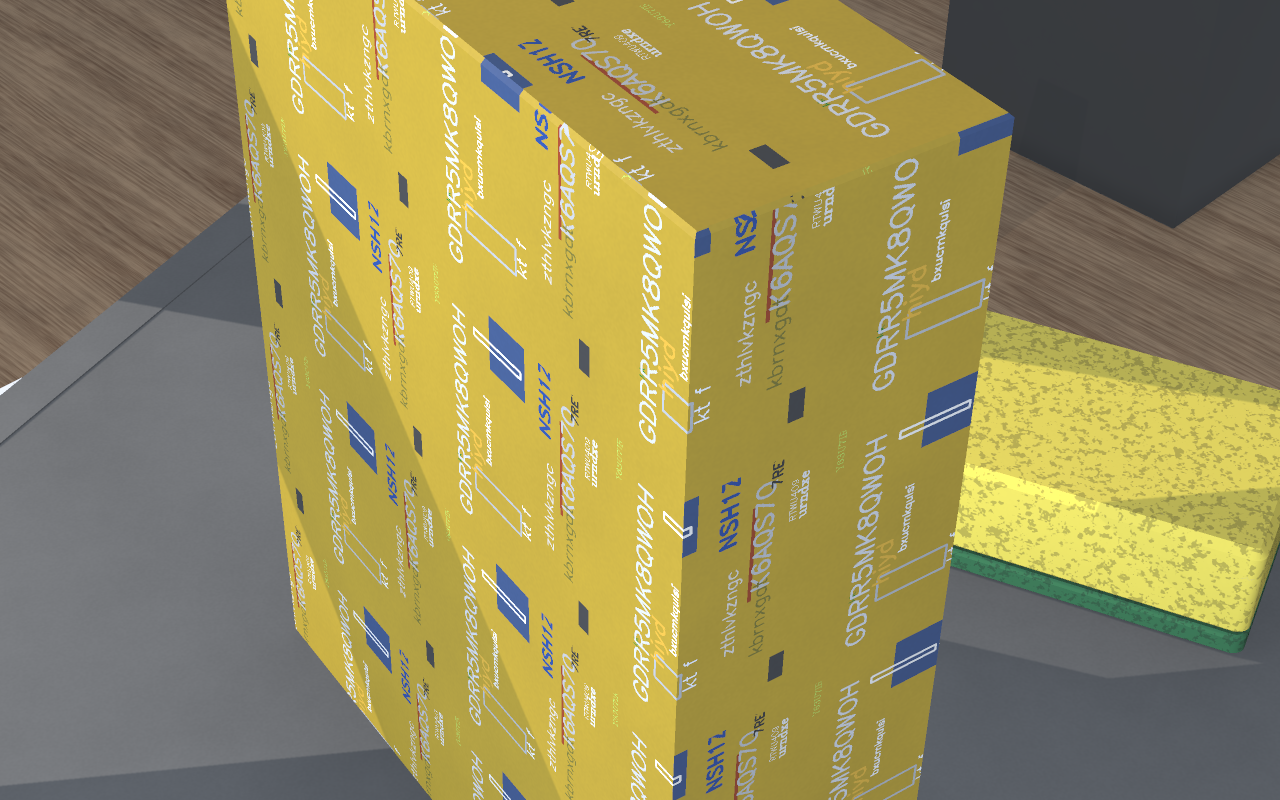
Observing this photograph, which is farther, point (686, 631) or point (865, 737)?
point (865, 737)

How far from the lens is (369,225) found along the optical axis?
1.312ft

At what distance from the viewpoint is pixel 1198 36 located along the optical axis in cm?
268.9

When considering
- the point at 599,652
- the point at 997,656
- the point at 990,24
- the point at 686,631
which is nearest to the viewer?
the point at 686,631

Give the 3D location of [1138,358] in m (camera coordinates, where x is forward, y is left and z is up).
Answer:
(0.558, -0.124, 0.010)

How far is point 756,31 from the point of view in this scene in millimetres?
348

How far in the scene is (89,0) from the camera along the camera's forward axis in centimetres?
326.7

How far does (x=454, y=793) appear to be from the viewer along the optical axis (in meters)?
0.470

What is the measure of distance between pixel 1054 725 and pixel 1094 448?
69mm

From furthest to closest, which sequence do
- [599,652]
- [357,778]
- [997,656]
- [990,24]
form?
[990,24]
[997,656]
[357,778]
[599,652]

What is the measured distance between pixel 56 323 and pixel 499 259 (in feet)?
7.858

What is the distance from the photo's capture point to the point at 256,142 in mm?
433

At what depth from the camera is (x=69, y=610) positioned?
20.78 inches

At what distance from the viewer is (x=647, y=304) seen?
0.323 m

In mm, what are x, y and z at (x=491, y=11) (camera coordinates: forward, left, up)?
(352, 23, 61)

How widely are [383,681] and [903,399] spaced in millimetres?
173

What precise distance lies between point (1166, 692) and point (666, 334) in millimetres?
238

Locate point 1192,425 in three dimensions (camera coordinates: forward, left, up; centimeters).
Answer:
(53.8, -13.3, -0.6)

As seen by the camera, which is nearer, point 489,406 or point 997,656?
point 489,406

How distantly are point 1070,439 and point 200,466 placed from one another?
21.8 cm

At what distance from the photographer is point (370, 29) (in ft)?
1.214

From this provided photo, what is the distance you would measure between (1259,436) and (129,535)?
275 mm

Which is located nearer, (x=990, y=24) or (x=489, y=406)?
(x=489, y=406)
